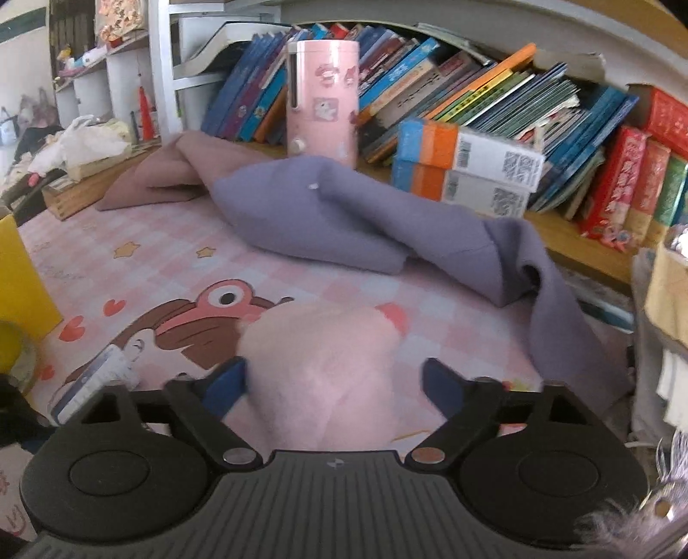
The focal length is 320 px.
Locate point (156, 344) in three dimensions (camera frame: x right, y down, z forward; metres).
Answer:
(-0.135, 0.044, 0.216)

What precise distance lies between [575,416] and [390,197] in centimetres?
23.6

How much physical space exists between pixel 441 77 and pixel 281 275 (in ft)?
0.923

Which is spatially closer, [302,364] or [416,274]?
[302,364]

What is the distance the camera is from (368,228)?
0.277 m

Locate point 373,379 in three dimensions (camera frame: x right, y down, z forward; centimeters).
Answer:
(1.4, 3.2, 10.6)

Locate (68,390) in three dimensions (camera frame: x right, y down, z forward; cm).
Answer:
(-16.5, 6.5, 14.1)

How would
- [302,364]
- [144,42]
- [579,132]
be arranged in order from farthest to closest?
1. [144,42]
2. [579,132]
3. [302,364]

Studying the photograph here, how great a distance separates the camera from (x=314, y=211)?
27.6 centimetres

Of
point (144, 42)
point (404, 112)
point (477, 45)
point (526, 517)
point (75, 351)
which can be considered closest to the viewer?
point (526, 517)

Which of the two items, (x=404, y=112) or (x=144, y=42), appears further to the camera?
(x=144, y=42)

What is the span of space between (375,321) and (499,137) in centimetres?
26.4

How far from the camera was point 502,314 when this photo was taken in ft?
0.796

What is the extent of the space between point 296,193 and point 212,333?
140 millimetres

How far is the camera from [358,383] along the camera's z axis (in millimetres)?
105

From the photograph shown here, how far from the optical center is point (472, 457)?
0.053 m

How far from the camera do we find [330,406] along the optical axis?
101 mm

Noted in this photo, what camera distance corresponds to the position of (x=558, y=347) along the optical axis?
0.198 meters

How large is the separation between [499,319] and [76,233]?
0.533 metres

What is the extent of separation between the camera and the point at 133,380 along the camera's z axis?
0.174 m

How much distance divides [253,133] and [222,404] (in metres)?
0.474

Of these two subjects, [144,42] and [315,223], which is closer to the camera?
[315,223]

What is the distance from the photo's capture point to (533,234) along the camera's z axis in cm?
22.6
